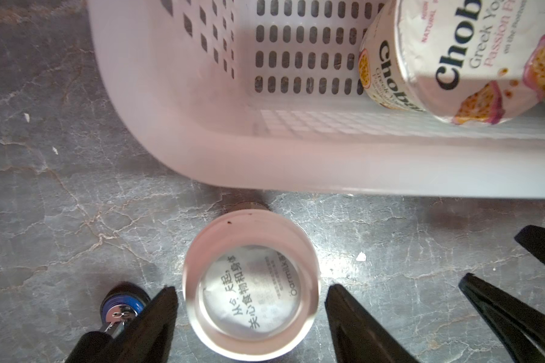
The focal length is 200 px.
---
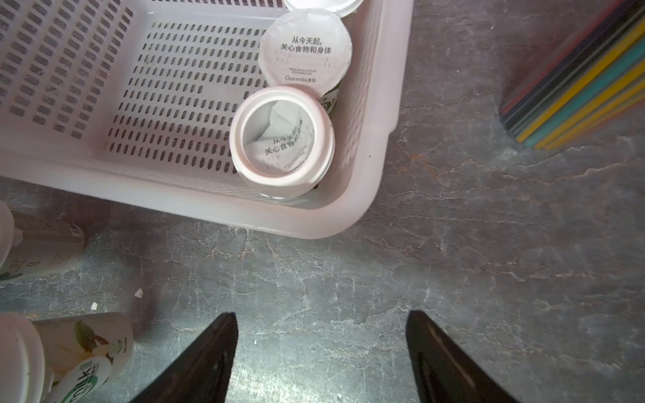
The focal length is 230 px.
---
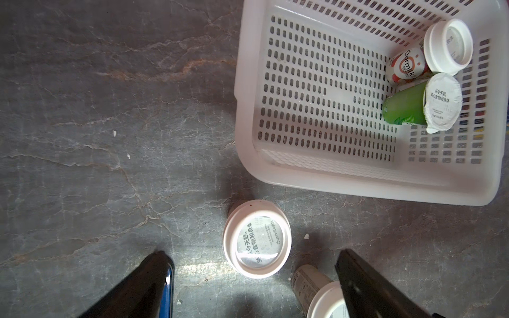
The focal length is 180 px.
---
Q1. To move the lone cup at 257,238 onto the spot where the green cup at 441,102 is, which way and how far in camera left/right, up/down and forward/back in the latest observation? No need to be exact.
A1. right: 26 cm; up: 15 cm; forward: 7 cm

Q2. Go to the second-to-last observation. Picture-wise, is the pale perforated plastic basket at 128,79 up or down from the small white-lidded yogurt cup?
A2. up

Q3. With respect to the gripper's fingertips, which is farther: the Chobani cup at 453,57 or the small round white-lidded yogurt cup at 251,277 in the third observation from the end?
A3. the Chobani cup

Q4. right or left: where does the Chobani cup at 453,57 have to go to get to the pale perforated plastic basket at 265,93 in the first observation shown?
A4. left

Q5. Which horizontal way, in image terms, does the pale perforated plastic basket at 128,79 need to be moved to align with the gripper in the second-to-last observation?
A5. right

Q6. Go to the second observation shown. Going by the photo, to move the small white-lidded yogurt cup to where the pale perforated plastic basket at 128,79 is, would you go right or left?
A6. left

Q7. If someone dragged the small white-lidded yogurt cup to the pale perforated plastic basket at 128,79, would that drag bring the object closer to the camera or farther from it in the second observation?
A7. farther

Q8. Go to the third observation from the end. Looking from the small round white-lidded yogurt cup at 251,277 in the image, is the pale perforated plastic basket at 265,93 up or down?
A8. up

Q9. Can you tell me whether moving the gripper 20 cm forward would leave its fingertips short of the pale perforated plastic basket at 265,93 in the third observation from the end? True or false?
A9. false

